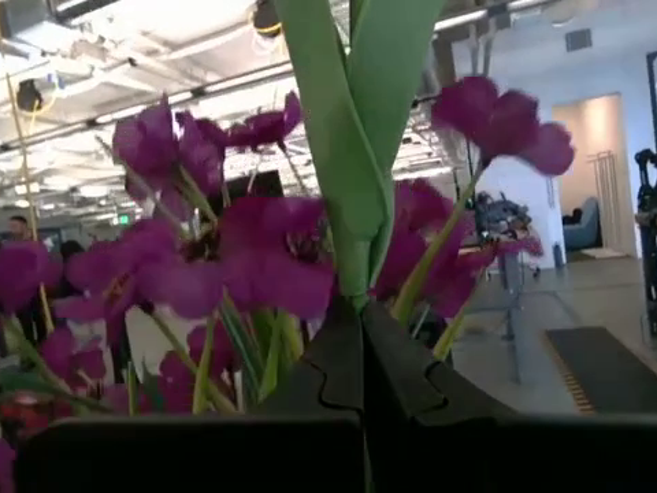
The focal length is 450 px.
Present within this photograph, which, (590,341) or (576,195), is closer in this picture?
(590,341)

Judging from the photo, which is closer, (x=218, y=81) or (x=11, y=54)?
(x=11, y=54)

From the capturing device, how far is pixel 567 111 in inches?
166.08

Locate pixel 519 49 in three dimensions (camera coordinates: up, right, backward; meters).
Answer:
(1.761, 1.711, -4.005)

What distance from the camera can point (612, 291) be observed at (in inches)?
162.86

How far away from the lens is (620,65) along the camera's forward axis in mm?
3806

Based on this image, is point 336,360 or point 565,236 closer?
point 336,360

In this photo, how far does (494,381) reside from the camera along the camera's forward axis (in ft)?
8.888

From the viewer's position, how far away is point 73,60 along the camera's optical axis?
351.7 centimetres

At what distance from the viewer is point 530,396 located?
2.493 meters

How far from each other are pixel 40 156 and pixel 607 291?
5.509 meters

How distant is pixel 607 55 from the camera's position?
3.799 m

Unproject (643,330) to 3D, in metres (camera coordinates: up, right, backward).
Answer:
(-0.594, 2.219, -3.146)

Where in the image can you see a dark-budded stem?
(344, 151)

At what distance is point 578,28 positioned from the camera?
376.1 cm

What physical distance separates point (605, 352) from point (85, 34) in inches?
169.56

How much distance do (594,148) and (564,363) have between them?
243.8cm

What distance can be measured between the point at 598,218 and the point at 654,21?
5.705 ft
